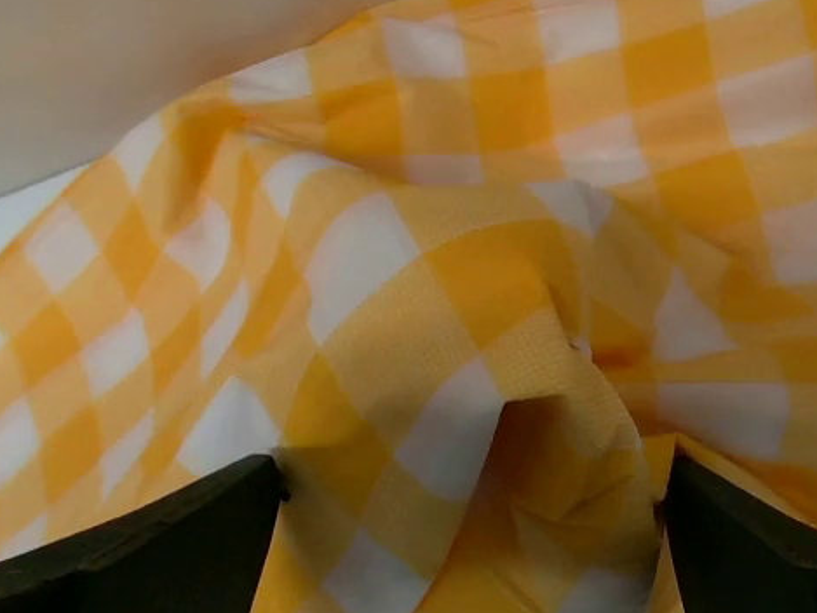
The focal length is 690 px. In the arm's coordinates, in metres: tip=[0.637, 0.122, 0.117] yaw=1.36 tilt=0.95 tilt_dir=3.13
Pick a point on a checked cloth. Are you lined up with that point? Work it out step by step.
Checked cloth: at (446, 323)
Spot straight below the gripper: (467, 474)
Offset right in the picture ≈ 0.002 m
Offset up in the picture ≈ 0.030 m
Picture right, in the arm's axes = (cos(yaw), sin(yaw)) = (cos(1.36), sin(1.36)) = (0.209, 0.978)
Picture up, in the arm's axes = (-sin(yaw), cos(yaw)) = (-0.978, 0.209)
Move = offset right × picture right + offset up × picture up = 0.002 × (0.209, 0.978) + 0.030 × (-0.978, 0.209) = (-0.029, 0.008) m
Target = tip + move = (0.637, 0.122) + (-0.029, 0.008) = (0.608, 0.130) m
Length of the move = √((-0.029)² + 0.008²) = 0.030 m
Lined up (within 0.02 m)? 0.030 ≥ 0.02, so no
